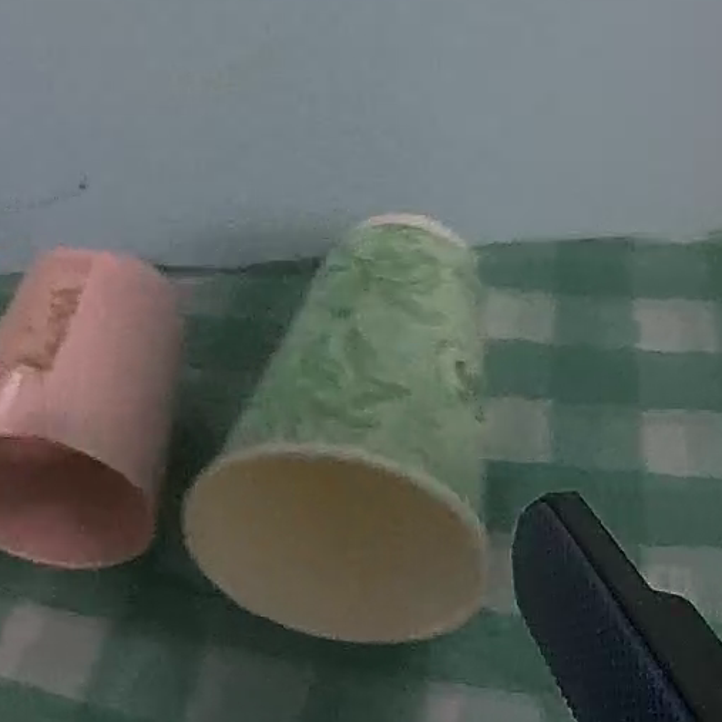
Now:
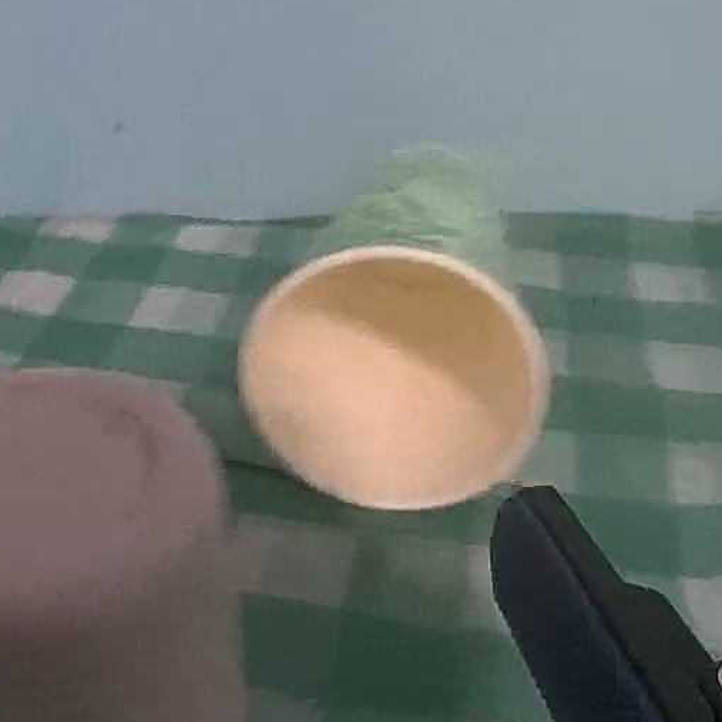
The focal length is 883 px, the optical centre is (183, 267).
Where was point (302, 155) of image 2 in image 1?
[273, 203]
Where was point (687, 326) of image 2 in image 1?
[685, 386]
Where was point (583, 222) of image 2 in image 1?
[582, 250]
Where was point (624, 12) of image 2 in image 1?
[617, 31]
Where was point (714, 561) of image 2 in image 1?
hidden
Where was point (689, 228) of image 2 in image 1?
[702, 251]
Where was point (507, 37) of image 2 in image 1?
[485, 68]
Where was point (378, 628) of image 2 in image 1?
out of view
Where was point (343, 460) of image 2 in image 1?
[298, 594]
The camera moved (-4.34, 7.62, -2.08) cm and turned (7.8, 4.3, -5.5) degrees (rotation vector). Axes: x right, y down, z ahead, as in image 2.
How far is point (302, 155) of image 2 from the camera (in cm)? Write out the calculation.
Match in image 1: (273, 203)
Lens distortion: small
Without the rotation = (273, 203) rotated by (-7.8, -4.3, 5.5) degrees = (206, 329)
Shift in y = 329 - 155 = 174 px
Pixels from centre = 329 - 267 = 62 px
Depth = (focal length * move down - pixels from centre * move ahead) / shift = (883 * 7.62 - 62 * (-2.08)) / 174 = (6728.46 - (-128.96)) / 174 = 6857.42 / 174 = 39.4 cm
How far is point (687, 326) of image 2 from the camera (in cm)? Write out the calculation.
Match in image 1: (685, 386)
Lens distortion: too large to triangulate
Depth ~ 31.1 cm
